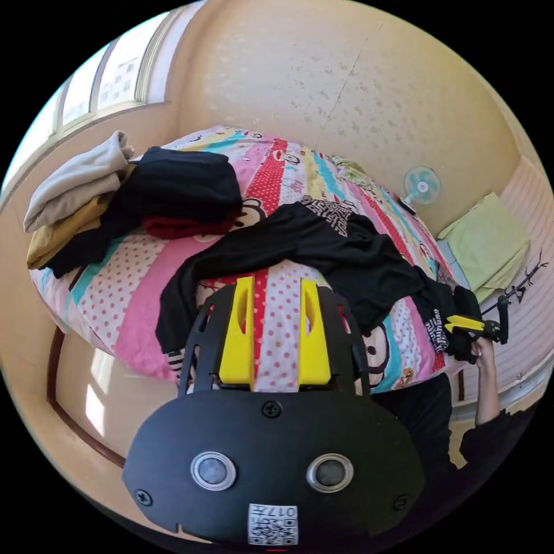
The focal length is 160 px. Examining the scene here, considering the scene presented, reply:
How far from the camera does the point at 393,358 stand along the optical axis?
339 mm

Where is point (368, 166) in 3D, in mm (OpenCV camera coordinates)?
(971, -1290, 1359)

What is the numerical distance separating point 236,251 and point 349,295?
0.926ft

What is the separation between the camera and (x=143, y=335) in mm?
217

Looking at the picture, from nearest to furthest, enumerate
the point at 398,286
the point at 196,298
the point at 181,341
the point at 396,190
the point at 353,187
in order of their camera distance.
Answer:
the point at 181,341 < the point at 196,298 < the point at 398,286 < the point at 353,187 < the point at 396,190

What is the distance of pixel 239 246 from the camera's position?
1.258 feet

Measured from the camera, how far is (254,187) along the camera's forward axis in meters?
0.57

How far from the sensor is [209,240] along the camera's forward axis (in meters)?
0.39

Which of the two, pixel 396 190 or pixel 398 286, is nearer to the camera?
pixel 398 286

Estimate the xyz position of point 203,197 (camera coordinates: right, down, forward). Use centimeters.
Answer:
(-17.4, -19.6, 31.4)

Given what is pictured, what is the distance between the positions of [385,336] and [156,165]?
28.56 inches

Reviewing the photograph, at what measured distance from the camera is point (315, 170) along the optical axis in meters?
0.94

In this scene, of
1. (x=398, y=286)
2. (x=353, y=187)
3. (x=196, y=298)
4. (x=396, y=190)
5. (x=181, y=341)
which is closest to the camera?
(x=181, y=341)

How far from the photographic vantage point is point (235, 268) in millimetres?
329

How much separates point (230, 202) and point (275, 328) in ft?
0.98

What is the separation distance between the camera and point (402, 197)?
1.52 m

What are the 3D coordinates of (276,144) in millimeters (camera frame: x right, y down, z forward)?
(-36, -1181, 1084)

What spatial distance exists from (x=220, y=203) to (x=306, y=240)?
0.826 ft

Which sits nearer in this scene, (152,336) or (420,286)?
(152,336)

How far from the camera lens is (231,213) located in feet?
1.25

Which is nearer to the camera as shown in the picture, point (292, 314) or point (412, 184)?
point (292, 314)

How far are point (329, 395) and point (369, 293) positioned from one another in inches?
16.77

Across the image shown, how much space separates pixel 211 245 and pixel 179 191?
5.97 inches
